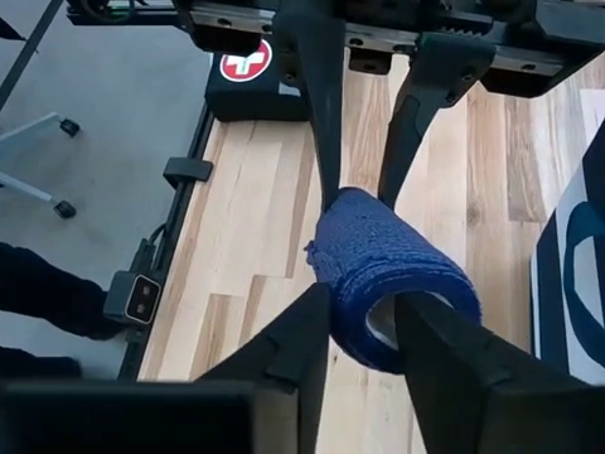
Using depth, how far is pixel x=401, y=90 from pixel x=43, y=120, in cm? Approximately 182.9 centimetres.
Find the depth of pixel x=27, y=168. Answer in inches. Approximately 65.4 inches.
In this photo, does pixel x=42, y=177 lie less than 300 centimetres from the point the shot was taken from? Yes.
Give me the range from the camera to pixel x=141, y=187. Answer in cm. Approximately 153.6 centimetres.
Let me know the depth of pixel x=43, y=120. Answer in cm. Approximately 164.0 centimetres.
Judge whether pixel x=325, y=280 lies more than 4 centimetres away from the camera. Yes.
